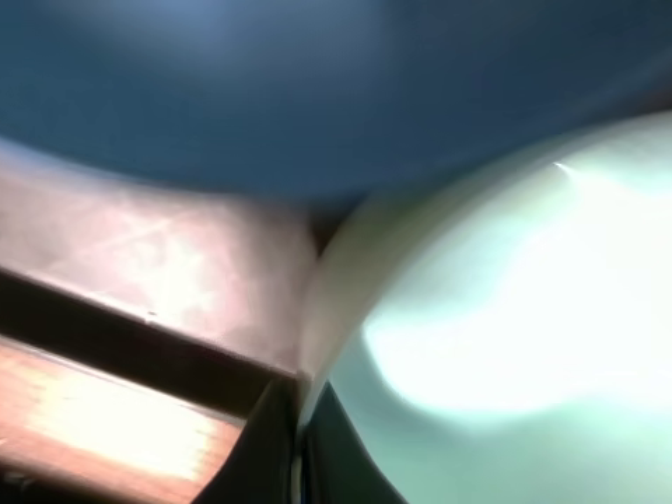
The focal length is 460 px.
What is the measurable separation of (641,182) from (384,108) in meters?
0.07

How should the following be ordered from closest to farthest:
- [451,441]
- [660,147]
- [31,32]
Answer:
[31,32]
[660,147]
[451,441]

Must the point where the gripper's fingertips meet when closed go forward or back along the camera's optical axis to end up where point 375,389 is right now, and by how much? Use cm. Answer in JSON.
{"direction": "forward", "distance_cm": 4.4}

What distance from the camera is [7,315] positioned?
12.4cm

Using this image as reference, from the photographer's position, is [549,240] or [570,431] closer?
[549,240]

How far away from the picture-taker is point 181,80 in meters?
0.11

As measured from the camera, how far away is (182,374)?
138 mm

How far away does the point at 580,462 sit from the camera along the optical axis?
151 millimetres

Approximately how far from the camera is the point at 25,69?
101mm

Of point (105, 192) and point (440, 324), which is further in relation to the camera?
point (440, 324)

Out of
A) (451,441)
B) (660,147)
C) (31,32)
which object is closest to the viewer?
(31,32)

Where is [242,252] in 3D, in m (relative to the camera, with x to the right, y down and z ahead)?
(-0.026, 0.000, 0.125)

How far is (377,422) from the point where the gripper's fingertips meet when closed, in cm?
5.1

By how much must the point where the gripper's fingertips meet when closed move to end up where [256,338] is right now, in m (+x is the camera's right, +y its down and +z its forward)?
(-0.014, -0.008, 0.042)

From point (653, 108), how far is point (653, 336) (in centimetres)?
6.8

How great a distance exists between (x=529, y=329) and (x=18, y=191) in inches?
5.86

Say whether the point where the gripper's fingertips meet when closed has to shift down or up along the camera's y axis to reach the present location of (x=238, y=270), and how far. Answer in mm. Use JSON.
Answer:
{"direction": "up", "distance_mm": 29}

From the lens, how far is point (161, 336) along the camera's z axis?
13.3 cm

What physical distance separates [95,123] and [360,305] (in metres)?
0.08

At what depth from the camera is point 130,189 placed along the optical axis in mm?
115

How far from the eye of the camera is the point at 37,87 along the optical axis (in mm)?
103

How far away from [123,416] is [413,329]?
0.10 meters

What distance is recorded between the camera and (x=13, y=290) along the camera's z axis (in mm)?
121

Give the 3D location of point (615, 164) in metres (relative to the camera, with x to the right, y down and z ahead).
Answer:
(0.070, -0.022, 0.122)

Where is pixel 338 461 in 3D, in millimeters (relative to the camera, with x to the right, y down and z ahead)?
(0, 28, 61)

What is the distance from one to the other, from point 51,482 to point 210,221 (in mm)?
114
